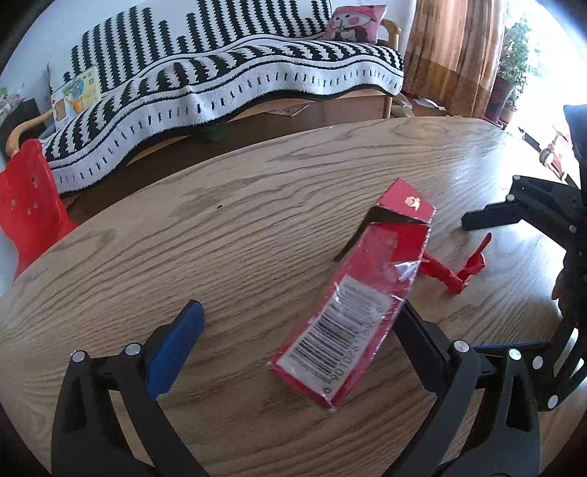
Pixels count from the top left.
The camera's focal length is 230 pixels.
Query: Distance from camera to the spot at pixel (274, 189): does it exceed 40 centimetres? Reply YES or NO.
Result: NO
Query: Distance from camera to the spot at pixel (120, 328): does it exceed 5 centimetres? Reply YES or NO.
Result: YES
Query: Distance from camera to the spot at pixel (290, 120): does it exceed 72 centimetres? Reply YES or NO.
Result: YES
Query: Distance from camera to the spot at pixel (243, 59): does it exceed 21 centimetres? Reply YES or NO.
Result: YES
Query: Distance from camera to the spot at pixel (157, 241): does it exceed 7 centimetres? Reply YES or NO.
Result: YES
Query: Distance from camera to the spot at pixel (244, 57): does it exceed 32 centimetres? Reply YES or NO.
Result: YES
